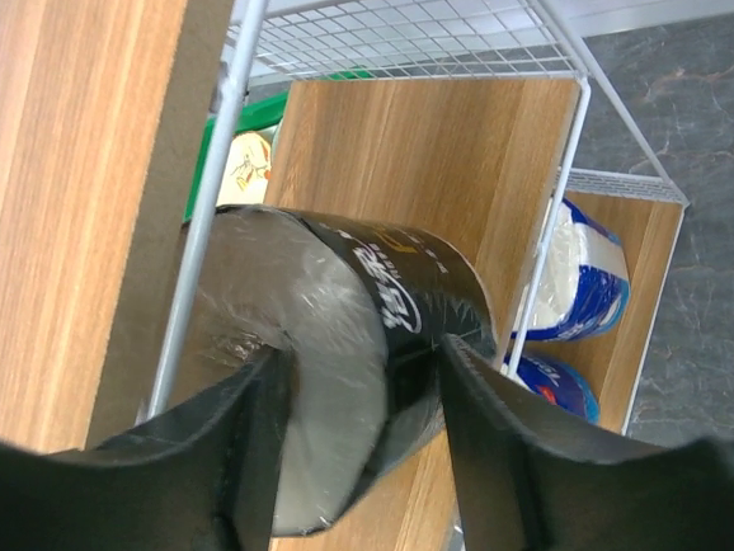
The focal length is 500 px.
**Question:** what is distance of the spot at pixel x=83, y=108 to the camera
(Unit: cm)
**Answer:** About 11.1 centimetres

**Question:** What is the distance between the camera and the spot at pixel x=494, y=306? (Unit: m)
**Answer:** About 0.218 metres

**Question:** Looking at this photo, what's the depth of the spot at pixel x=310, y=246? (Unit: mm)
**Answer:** About 132 millimetres

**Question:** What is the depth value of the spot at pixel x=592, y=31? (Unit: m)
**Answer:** About 0.457 metres

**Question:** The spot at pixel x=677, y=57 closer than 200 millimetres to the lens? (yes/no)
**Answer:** No

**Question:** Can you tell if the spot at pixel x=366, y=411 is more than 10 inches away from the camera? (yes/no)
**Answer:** No

